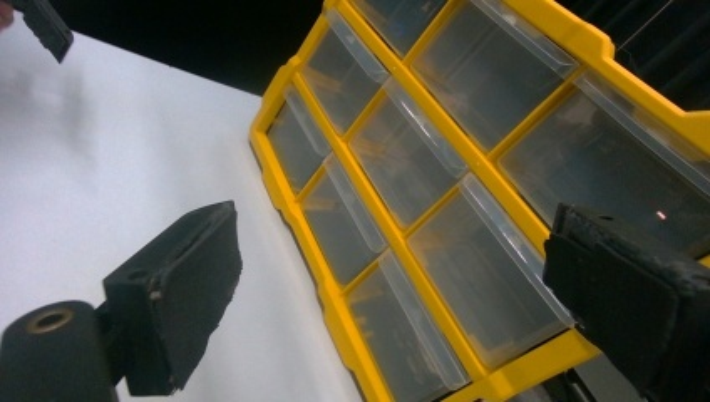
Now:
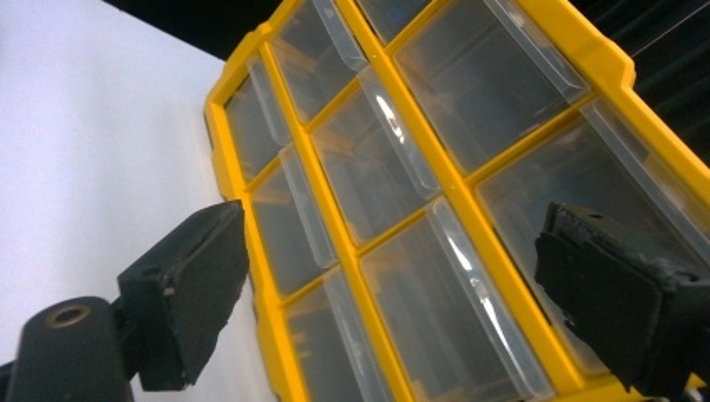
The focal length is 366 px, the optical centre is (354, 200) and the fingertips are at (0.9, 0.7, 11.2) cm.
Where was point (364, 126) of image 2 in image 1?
[390, 132]
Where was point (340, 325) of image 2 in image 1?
[399, 297]
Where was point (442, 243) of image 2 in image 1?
[478, 212]
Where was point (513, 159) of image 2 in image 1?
[525, 132]
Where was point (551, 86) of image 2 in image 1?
[547, 68]
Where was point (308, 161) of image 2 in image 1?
[350, 165]
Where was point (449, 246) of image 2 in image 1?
[484, 213]
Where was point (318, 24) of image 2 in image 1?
[341, 50]
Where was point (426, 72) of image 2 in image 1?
[439, 75]
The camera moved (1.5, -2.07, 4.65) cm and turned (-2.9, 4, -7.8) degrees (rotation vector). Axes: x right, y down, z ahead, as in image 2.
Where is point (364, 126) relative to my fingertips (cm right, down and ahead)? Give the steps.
In image 1: (390, 132)
Lens distortion: small, but the parallax is too slight for a reliable depth
Estimated depth ≈ 28.1 cm
Right of the camera = (x - centre x) × depth / focal length = (364 - 354) × 28.1 / 366 = 0.8 cm
Down from the camera = (y - centre y) × depth / focal length = (126 - 200) × 28.1 / 366 = -5.7 cm
From the fingertips = (right, down, depth) - fingertips = (0.8, -5.7, 28.1) - (0.9, 0.7, 11.2) = (-0.1, -6.4, 16.9) cm
If I closed now, would that point be between the fingertips? no
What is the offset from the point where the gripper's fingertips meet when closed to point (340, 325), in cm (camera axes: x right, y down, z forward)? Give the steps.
In image 1: (399, 297)
Lens distortion: small
Without the rotation = (399, 297) rotated by (2.9, -4, 7.8) degrees = (361, 280)
Disparity in y = 280 - 325 = -45 px
Pixels from centre = 280 - 200 = 80 px
Depth = (focal length × move down - pixels from centre × move ahead) / disparity = (366 × (-2.07) - 80 × 4.65) / (-45) = (-757.62 - 372) / (-45) = -1129.62 / (-45) = 25.1 cm
Right of the camera = (x - centre x) × depth / focal length = (340 - 354) × 25.1 / 366 = -1.0 cm
Down from the camera = (y - centre y) × depth / focal length = (325 - 200) × 25.1 / 366 = 8.6 cm
From the fingertips = (right, down, depth) - fingertips = (-1.0, 8.6, 25.1) - (0.9, 0.7, 11.2) = (-1.9, 7.9, 13.9) cm
If I closed now, would that point be between the fingertips? no
